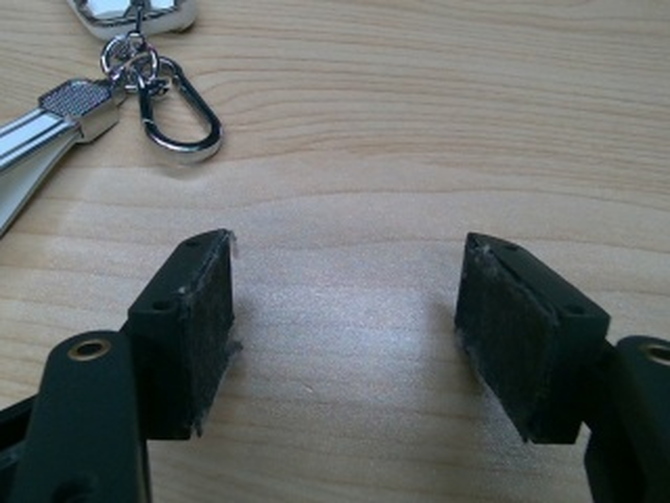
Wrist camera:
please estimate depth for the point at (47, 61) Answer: 14.7 centimeters
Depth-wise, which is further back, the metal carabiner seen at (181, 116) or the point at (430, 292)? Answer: the metal carabiner seen at (181, 116)
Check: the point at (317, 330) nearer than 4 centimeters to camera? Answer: no
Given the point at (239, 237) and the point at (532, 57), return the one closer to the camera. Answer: the point at (239, 237)
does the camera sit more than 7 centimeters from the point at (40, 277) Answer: yes
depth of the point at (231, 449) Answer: 9.4 centimeters
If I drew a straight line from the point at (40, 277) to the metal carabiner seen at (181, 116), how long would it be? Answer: 6.2 centimeters
